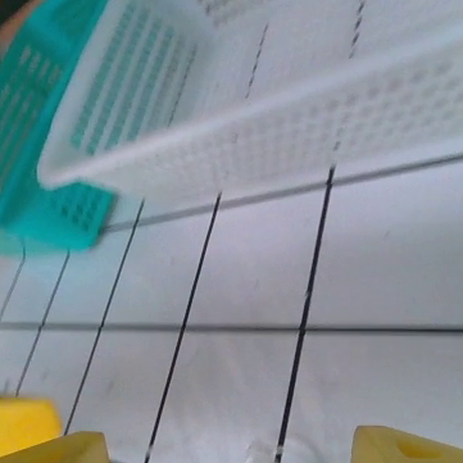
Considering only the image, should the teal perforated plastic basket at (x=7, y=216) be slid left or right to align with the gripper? Right
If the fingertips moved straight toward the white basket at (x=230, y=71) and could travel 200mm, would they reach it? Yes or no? No
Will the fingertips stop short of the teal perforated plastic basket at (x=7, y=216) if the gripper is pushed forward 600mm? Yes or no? No
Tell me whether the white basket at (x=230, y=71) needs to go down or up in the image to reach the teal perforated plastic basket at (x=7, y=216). Down
